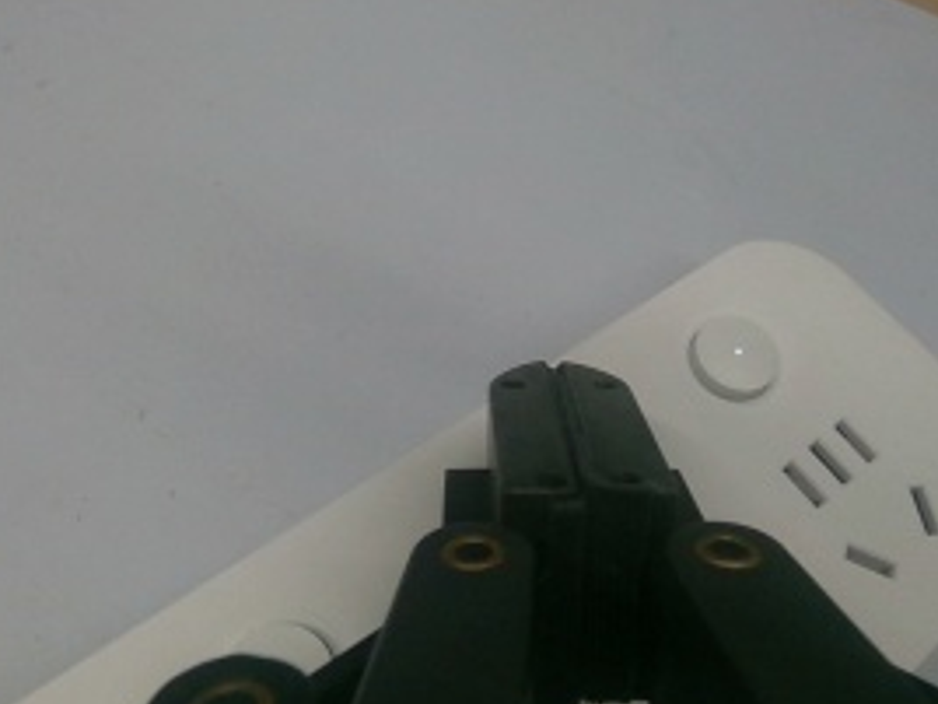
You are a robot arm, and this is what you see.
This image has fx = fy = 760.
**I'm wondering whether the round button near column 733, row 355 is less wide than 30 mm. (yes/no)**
Yes

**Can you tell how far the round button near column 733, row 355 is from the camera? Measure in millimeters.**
123 mm

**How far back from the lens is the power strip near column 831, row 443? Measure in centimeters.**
12.0 cm

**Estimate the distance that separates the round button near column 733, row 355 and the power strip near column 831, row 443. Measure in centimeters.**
2.0 cm

